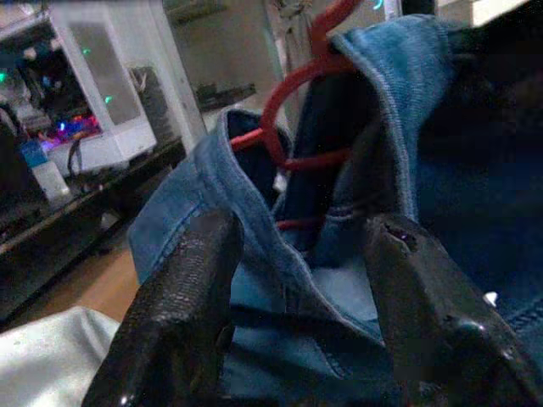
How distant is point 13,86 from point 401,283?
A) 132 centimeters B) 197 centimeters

A

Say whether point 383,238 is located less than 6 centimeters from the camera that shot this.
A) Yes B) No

B

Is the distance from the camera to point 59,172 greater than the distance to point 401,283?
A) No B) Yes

B

